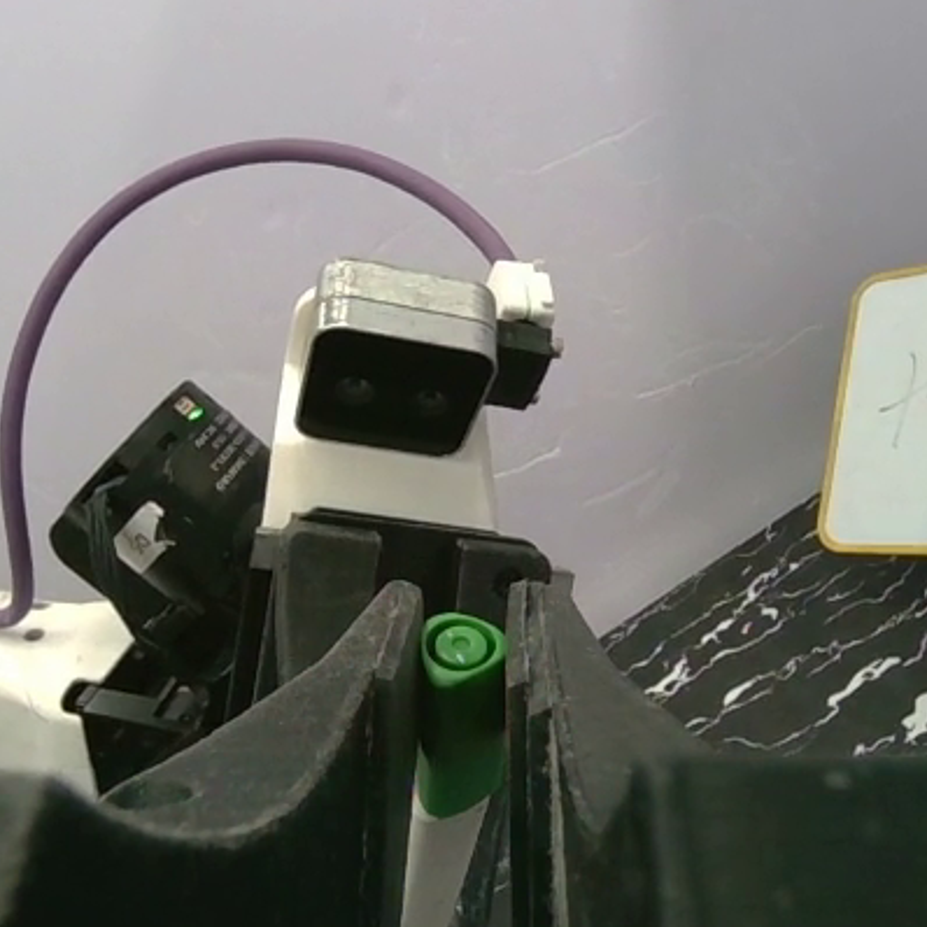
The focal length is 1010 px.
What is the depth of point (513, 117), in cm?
69.5
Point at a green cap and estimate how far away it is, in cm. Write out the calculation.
Position in the image: (462, 711)
Edge pixels: (461, 616), (461, 811)
Size in pixels = 811 - 616 = 195 px
Actual size ≈ 2.7 cm
Distance = focal length · actual size / size in pixels = 1010 · 2.7 / 195 = 14.0 cm
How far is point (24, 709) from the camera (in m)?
0.347
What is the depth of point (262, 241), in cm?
67.7
